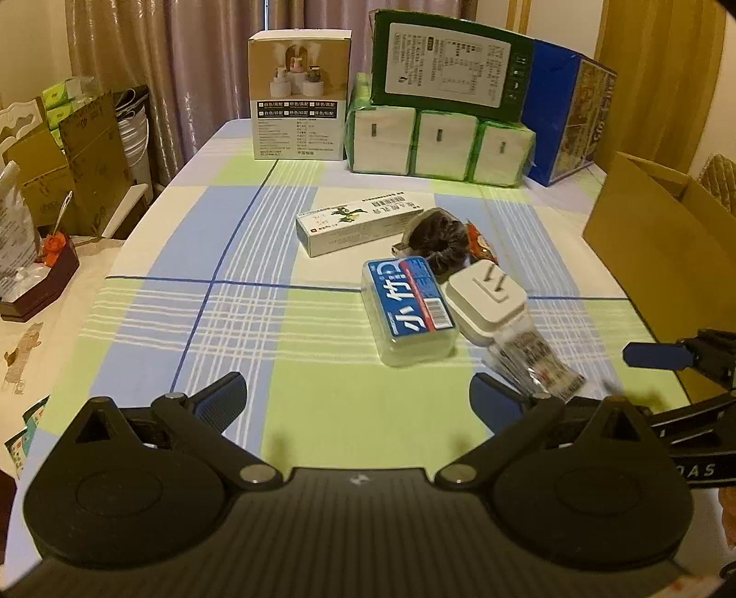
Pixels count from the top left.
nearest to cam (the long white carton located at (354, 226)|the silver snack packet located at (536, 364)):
the silver snack packet
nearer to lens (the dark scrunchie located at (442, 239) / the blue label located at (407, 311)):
the blue label
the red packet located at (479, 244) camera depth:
31.3cm
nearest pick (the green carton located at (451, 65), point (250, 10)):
the green carton located at (451, 65)
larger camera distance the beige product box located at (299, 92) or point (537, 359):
the beige product box located at (299, 92)
